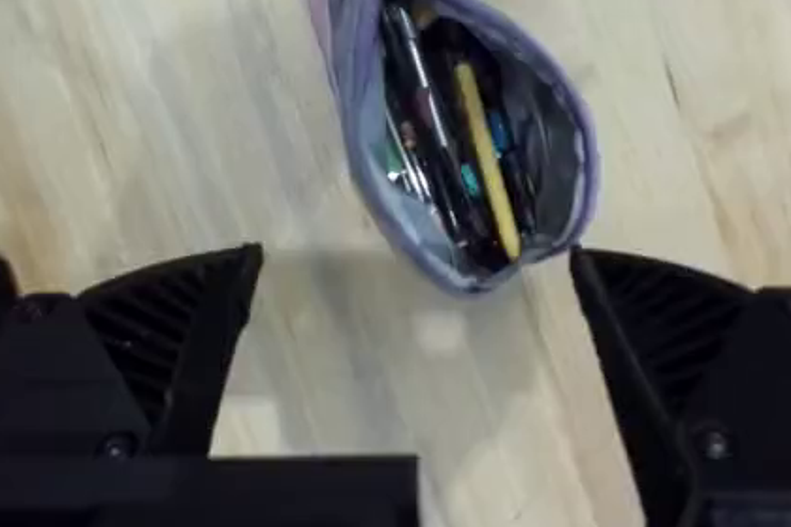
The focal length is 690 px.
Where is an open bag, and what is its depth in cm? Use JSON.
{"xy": [449, 110], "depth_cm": 38.4}
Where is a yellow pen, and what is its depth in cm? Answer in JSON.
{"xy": [486, 159], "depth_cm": 38.2}
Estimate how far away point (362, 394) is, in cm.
41.2
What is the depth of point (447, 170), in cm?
38.7
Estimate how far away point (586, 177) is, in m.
0.322
